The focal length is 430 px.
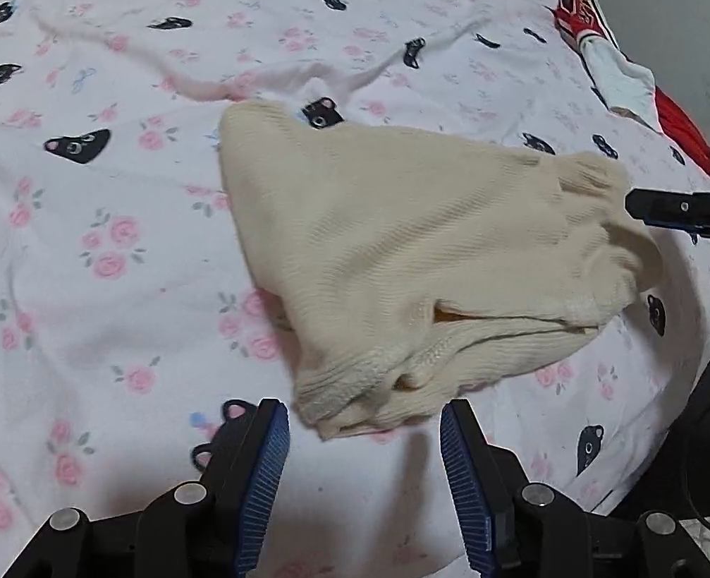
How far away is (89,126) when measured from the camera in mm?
178

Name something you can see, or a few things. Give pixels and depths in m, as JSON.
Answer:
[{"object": "cream knitted garment", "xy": [414, 262], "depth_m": 0.167}]

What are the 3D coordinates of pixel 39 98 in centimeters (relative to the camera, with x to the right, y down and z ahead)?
(-18.1, -11.1, 18.2)

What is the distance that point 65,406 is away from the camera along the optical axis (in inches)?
4.59

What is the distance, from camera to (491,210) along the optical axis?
19.8cm

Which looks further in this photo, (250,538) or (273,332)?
(273,332)

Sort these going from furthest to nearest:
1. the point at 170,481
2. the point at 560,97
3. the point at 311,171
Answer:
the point at 560,97, the point at 311,171, the point at 170,481

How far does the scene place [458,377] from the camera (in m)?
0.156

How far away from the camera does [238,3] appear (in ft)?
0.895

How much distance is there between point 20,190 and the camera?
0.138 meters

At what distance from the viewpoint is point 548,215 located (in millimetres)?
214

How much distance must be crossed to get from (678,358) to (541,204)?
0.188 metres

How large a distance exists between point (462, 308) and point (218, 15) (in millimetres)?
268

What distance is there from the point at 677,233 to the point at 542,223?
0.751ft

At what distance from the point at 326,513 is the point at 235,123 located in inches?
6.38

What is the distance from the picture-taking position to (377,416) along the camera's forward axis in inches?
5.59

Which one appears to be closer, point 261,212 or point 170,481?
point 170,481

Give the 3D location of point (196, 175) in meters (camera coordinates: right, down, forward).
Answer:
(-0.070, -0.051, 0.179)
